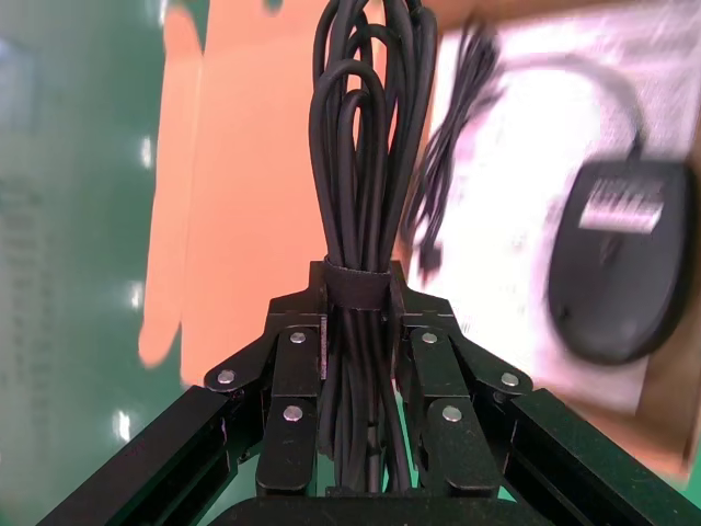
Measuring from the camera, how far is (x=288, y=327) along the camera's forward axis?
0.420 ft

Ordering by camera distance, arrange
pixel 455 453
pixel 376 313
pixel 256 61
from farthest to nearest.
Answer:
1. pixel 256 61
2. pixel 376 313
3. pixel 455 453

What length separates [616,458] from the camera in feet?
0.292

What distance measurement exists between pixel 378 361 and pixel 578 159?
7.09 inches

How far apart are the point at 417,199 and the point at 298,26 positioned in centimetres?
18.3

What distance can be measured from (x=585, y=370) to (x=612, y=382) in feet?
0.045

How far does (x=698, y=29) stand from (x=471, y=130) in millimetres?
113

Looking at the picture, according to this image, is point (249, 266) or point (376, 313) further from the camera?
point (249, 266)

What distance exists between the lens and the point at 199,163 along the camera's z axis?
1.538 feet

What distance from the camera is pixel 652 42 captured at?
0.783 ft

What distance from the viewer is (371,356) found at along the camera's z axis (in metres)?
0.148

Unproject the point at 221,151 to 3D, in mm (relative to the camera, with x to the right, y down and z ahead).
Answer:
(-122, -105, 445)

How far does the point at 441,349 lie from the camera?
0.388 feet

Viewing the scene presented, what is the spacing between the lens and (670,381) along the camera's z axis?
9.29 inches

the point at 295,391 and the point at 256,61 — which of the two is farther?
the point at 256,61

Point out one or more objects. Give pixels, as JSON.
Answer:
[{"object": "data cable", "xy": [363, 163]}]

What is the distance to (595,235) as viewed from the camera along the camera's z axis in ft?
0.830

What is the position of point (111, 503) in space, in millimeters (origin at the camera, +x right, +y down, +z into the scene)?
(-39, 39, 75)
